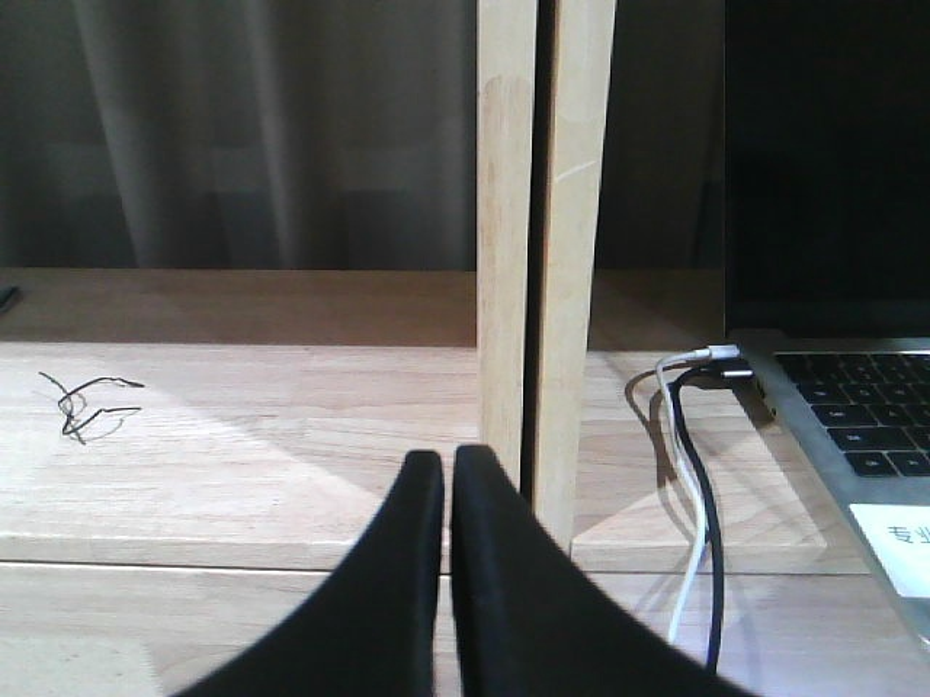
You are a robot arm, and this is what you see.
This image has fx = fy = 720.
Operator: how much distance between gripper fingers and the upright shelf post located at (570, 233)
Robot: Roughly 15.3 cm
